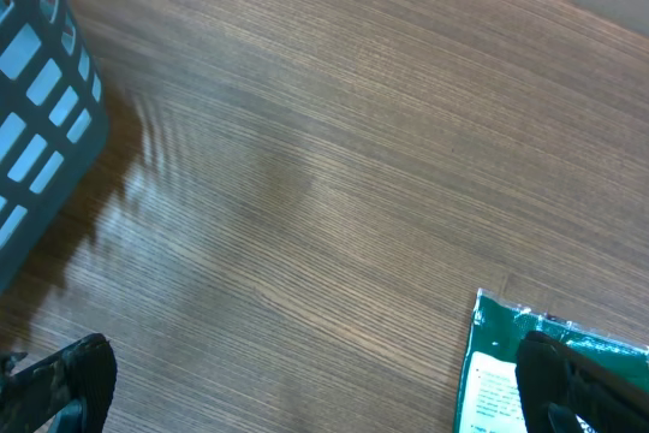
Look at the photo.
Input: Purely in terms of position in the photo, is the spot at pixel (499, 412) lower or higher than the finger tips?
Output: lower
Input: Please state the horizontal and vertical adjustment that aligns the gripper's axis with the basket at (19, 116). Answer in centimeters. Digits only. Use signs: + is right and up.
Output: [-14.3, 3.4]
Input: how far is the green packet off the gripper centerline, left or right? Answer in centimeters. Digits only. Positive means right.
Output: 11.4
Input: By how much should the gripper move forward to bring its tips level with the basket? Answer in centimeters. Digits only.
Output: 11.8
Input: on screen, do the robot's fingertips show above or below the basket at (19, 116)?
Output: below
